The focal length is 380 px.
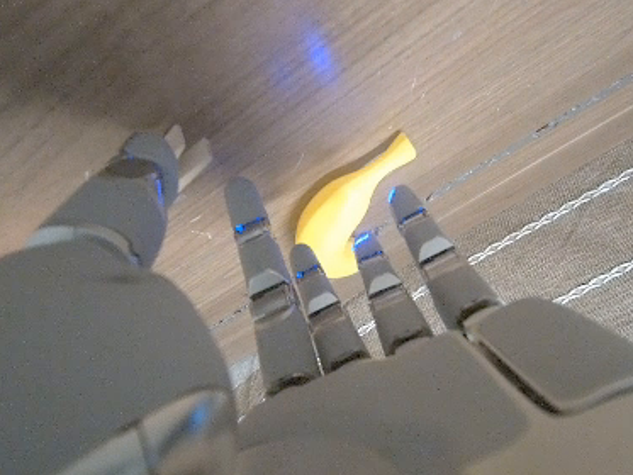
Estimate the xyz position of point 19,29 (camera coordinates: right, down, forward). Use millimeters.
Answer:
(-72, -46, 103)

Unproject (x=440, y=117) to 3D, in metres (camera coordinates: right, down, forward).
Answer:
(0.077, -0.067, 0.233)

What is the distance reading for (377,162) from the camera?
0.227 meters

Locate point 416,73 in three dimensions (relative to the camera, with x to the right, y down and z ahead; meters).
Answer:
(0.049, -0.072, 0.186)

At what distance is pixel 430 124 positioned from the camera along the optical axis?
23.4 cm

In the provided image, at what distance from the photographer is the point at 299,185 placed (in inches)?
9.07

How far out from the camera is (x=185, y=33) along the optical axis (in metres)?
0.121

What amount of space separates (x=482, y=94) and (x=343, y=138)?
9.4cm

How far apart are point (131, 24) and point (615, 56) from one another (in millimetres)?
314

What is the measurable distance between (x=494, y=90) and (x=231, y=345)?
43.2cm

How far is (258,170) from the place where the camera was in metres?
0.198

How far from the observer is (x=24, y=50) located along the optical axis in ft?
0.350

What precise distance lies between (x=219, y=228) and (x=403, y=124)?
121 millimetres

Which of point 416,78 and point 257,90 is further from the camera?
point 416,78

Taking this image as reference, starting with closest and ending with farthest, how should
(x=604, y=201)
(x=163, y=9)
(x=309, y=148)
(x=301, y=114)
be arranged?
(x=163, y=9) → (x=301, y=114) → (x=309, y=148) → (x=604, y=201)

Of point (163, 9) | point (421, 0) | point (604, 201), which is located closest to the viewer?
point (163, 9)

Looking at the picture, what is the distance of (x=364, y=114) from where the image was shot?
0.642 ft

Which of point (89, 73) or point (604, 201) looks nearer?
point (89, 73)

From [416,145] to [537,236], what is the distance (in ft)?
1.277

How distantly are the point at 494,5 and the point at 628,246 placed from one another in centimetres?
48.5

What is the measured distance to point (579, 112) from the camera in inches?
13.23

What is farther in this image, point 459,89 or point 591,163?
point 591,163

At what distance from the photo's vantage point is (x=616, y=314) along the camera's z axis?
0.475 meters
